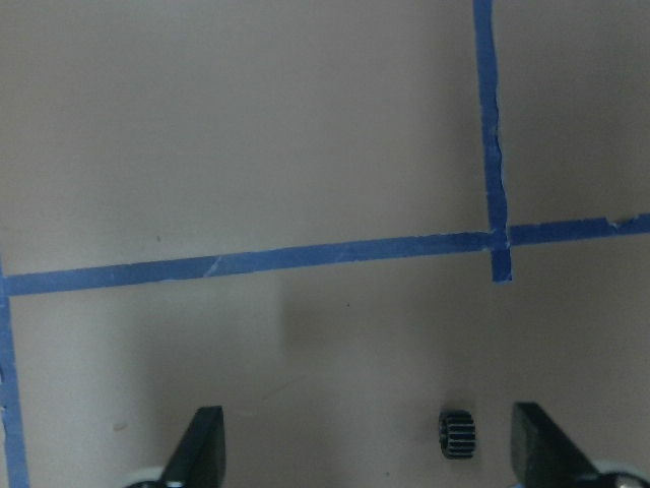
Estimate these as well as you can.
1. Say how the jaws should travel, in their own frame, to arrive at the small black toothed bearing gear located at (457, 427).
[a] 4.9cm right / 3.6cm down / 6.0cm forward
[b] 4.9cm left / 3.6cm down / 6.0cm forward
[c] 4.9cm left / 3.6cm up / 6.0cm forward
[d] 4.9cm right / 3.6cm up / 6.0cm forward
a
